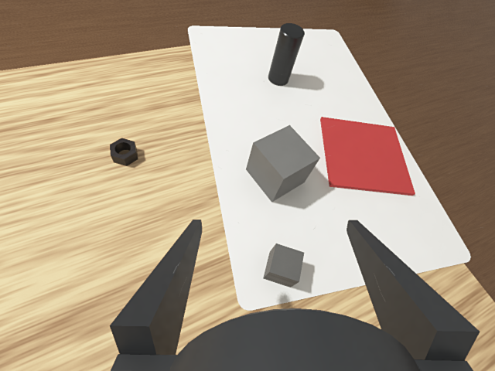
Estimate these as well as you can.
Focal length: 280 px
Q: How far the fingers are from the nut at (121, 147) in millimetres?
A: 224 mm
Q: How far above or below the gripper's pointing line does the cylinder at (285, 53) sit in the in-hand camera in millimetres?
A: up 86 mm
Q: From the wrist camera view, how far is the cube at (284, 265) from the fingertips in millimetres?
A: 100 mm
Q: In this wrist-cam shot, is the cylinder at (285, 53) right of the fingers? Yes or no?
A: yes
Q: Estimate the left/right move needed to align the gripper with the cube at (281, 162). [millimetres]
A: right 14 mm
